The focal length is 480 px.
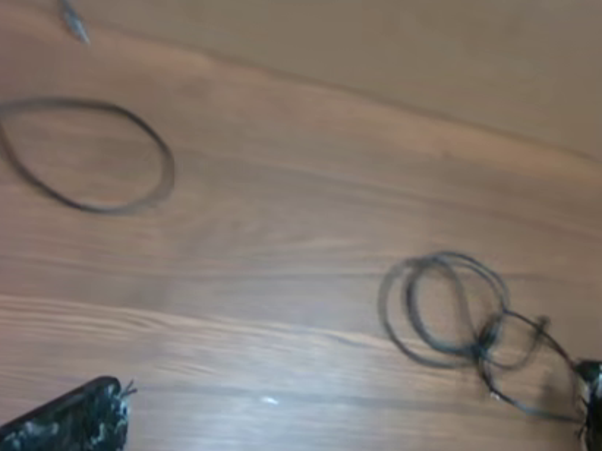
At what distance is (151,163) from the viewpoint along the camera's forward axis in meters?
0.596

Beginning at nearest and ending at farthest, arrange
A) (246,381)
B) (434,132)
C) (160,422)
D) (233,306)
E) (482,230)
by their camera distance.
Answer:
1. (160,422)
2. (246,381)
3. (233,306)
4. (482,230)
5. (434,132)

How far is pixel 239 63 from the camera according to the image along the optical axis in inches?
27.59

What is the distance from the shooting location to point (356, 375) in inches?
20.98

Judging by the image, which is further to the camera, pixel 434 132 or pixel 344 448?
pixel 434 132

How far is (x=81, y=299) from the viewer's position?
0.506 meters

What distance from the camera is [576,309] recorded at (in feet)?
2.124

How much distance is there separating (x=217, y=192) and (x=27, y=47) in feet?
0.956

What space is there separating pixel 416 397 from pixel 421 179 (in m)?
0.311

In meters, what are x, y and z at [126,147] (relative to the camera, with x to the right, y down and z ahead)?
(-0.204, -0.093, 0.598)

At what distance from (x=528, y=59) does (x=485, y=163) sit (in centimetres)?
16.6

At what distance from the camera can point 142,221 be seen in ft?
1.833

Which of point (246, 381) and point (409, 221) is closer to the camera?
point (246, 381)

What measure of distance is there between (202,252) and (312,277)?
0.425 feet

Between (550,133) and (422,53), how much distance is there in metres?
0.291

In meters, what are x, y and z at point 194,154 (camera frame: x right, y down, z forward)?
(-0.130, -0.088, 0.615)

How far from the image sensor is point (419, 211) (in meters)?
0.660

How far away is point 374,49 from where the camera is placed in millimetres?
661

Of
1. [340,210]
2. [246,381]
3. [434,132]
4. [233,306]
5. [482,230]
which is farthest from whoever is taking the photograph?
[434,132]

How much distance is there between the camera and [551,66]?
65.3cm

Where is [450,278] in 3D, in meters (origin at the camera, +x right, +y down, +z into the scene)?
(0.201, 0.072, 0.620)

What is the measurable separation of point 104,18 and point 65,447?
0.693 m

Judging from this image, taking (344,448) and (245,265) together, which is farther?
(245,265)
